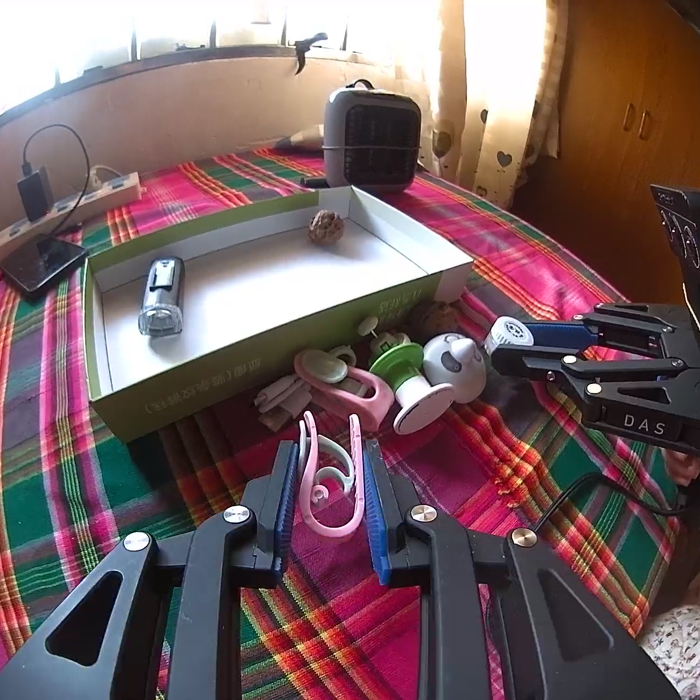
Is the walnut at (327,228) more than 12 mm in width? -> yes
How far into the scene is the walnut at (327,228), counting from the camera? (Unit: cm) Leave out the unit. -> 24.7
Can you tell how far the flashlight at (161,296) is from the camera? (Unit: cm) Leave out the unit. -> 17.7
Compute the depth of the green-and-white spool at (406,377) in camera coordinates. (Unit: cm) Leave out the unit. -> 15.2
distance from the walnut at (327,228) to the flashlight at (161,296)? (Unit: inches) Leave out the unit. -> 5.5
